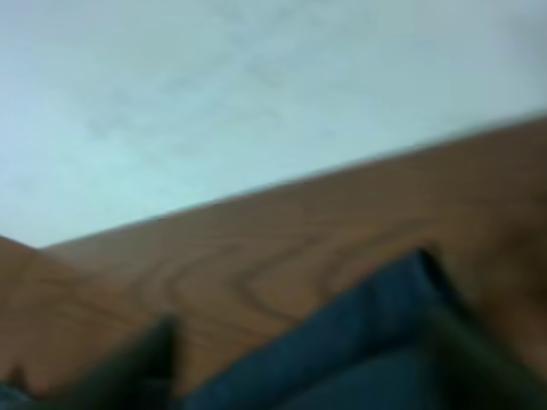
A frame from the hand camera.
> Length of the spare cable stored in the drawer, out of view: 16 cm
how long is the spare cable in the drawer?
The spare cable is 16 cm long.
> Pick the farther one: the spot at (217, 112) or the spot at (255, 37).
spot at (217, 112)
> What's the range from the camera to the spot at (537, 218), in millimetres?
196
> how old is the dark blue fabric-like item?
Can't tell its age from the photo.
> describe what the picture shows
A blurry, tilted close-up of a brown wood-grain surface with a pale, faintly mottled area above it and a dark blue fabric-like item at the bottom, alongside dark blurred shapes near the lower edge.
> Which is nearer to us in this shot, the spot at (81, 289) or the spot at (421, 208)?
spot at (421, 208)
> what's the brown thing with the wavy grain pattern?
It looks like a wooden surface or panel.
